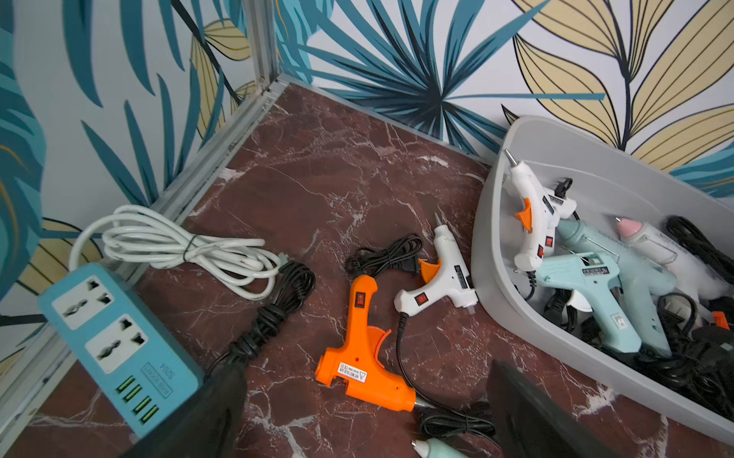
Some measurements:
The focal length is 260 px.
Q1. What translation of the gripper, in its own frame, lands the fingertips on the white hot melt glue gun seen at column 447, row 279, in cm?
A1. right: 10.1 centimetres, down: 11.0 centimetres, forward: 19.6 centimetres

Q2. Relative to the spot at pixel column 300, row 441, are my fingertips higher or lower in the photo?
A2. higher

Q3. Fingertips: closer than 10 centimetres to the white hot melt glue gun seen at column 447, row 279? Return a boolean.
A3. false

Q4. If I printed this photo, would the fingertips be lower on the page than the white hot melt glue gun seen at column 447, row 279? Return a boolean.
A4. true

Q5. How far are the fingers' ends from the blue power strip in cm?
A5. 24.1 centimetres

